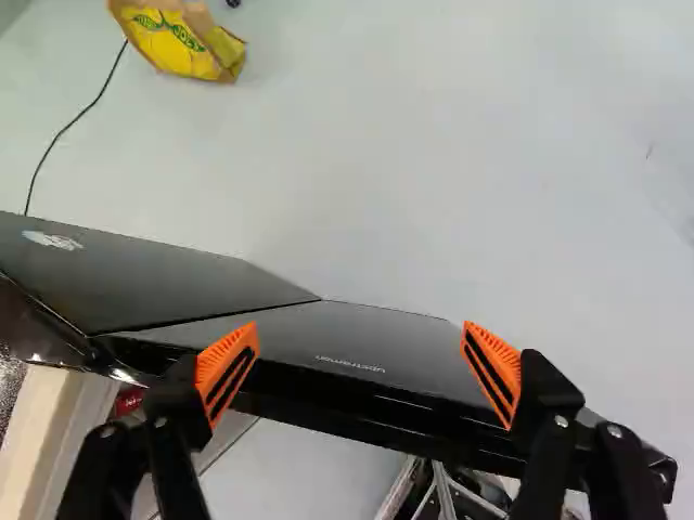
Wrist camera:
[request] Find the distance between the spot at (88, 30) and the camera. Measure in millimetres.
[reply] 1319 mm.
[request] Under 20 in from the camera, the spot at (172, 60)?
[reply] Nope.
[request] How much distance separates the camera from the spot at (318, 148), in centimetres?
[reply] 107.2 cm.
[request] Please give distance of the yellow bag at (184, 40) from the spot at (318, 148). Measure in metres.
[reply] 0.673 m.
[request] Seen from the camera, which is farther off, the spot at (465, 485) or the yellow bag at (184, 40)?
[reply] The yellow bag at (184, 40).
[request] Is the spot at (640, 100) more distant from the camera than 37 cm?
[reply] Yep.
